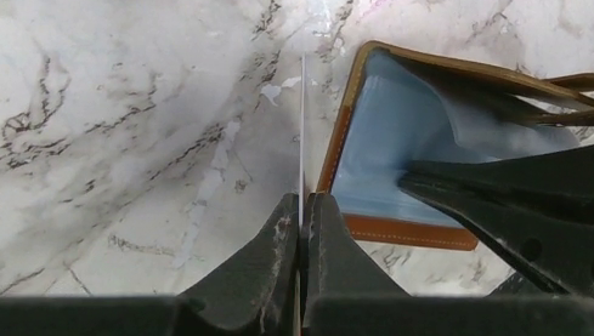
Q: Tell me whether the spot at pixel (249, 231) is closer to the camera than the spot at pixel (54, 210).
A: No
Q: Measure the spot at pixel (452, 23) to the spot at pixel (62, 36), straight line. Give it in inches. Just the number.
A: 6.5
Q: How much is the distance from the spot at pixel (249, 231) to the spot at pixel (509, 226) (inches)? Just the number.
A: 3.9
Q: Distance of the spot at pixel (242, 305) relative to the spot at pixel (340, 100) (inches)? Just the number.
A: 6.1
